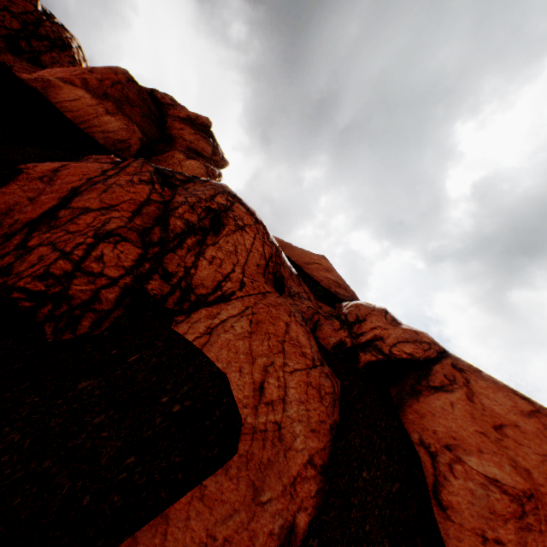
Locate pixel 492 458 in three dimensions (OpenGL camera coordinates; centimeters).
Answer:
(355, -299, -443)

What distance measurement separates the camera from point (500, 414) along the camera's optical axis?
5.05 meters

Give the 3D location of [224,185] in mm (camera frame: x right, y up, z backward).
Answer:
(-1216, 2188, -6766)

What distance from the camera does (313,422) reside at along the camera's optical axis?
3.87m

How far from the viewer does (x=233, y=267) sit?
5492 mm

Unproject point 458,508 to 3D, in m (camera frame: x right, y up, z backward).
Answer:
(2.67, -3.39, -3.94)

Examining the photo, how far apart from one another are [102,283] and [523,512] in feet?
22.4

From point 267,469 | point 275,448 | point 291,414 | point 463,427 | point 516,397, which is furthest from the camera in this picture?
point 516,397

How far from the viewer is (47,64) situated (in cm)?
2745

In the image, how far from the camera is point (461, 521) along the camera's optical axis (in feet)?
12.6

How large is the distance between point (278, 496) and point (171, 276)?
3.40m

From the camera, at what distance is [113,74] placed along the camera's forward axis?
680 inches

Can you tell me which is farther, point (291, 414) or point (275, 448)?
point (291, 414)

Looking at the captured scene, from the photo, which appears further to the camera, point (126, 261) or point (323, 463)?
point (126, 261)

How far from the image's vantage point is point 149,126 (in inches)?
738

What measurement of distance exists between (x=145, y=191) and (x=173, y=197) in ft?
1.68

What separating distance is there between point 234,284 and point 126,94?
19.0 meters

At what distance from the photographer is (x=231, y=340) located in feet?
14.7

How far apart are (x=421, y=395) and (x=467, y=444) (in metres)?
1.00

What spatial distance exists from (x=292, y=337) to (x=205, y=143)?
61.0ft

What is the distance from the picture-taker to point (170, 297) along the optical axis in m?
4.65

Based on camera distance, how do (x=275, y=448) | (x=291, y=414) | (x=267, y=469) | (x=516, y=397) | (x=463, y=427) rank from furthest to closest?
(x=516, y=397), (x=463, y=427), (x=291, y=414), (x=275, y=448), (x=267, y=469)

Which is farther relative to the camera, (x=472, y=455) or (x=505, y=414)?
(x=505, y=414)
